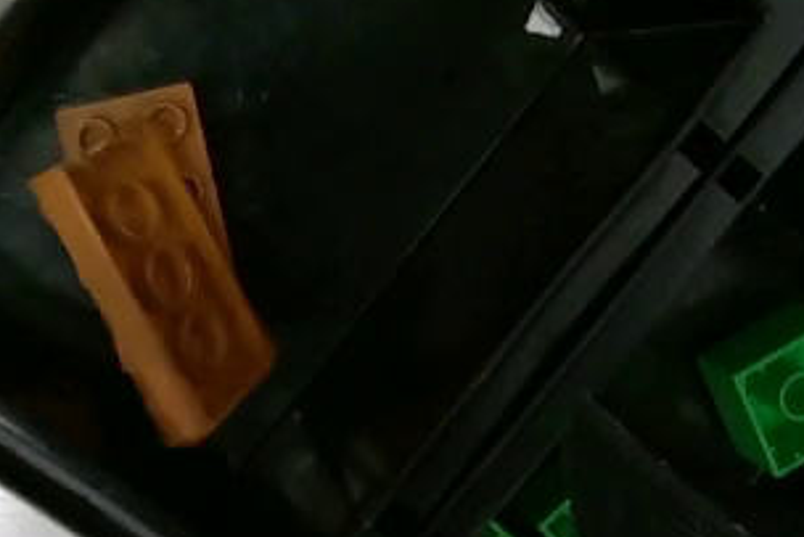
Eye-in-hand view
1. If I pad the canvas so the green brick near [792, 395] ends up centred, which side needs no padding, left or right?
Left
2. Scanning the photo from its left edge to its right, does the centre come after or before the orange brick near [91, 125]?
After
3. Drawing a vertical line through the orange brick near [91, 125], how many of the green brick near [792, 395] and the orange brick near [91, 125] lie strictly to its left in the picture: one or none?
None
